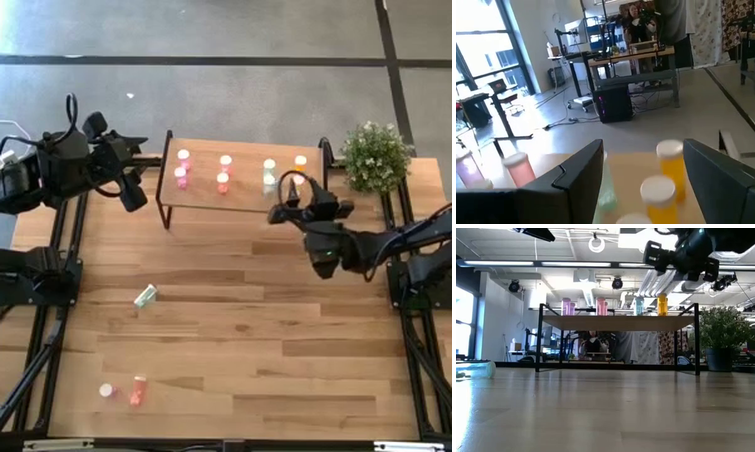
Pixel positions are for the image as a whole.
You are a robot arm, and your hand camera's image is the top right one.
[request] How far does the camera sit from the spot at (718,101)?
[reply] about 2.87 meters
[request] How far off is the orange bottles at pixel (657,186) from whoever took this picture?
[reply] about 0.15 meters
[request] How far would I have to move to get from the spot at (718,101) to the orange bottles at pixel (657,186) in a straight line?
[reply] about 3.19 meters
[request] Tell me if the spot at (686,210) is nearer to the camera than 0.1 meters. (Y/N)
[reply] N
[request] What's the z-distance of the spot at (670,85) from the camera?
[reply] about 3.16 meters
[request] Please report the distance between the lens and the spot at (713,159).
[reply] about 0.07 meters
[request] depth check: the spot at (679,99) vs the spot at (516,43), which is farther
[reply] the spot at (516,43)
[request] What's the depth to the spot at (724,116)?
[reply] about 2.44 meters
